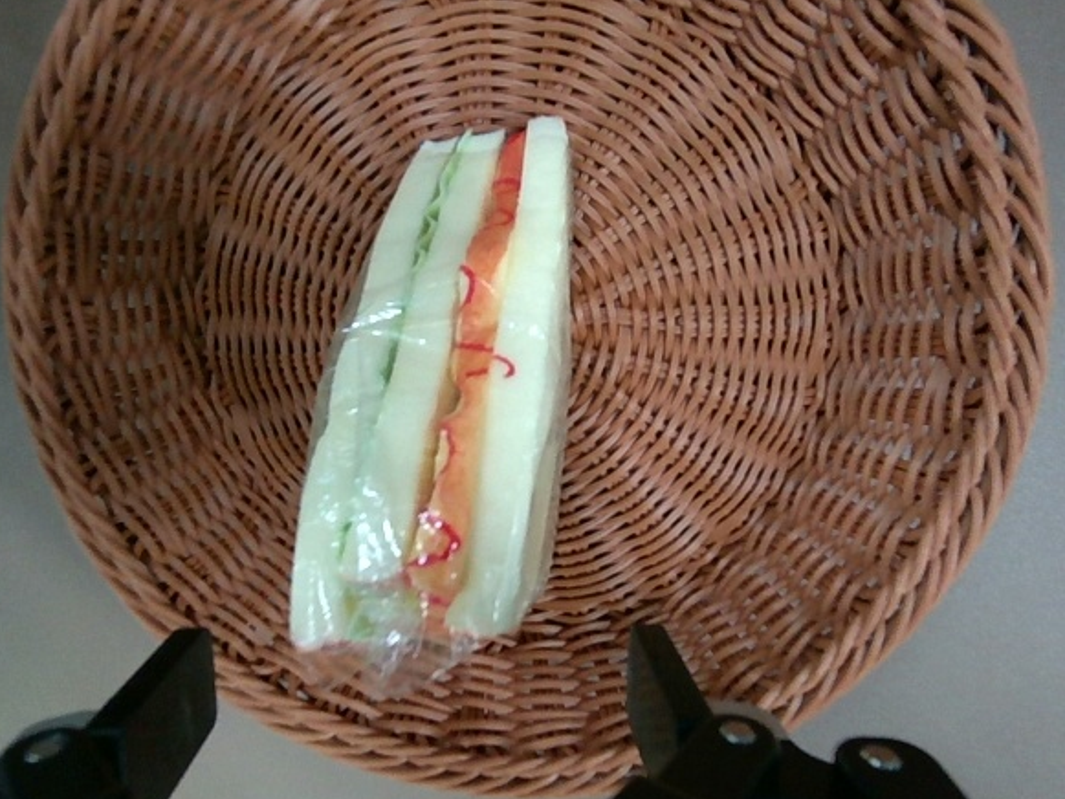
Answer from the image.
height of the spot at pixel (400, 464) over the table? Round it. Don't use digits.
ten centimetres
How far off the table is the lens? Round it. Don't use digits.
twenty-five centimetres
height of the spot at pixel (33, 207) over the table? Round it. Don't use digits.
six centimetres
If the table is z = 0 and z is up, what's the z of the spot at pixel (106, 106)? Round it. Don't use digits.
four centimetres
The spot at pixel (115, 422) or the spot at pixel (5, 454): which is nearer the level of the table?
the spot at pixel (5, 454)
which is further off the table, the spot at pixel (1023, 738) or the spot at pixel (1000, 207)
the spot at pixel (1000, 207)
